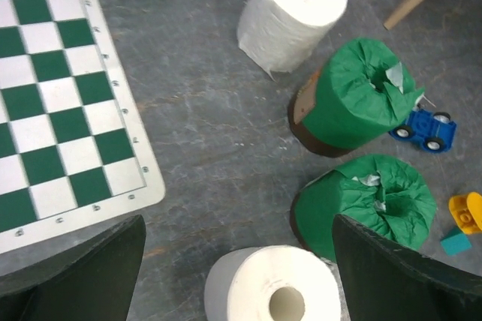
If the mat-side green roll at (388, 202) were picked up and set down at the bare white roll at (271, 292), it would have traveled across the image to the left.
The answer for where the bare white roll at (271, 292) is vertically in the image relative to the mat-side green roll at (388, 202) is down.
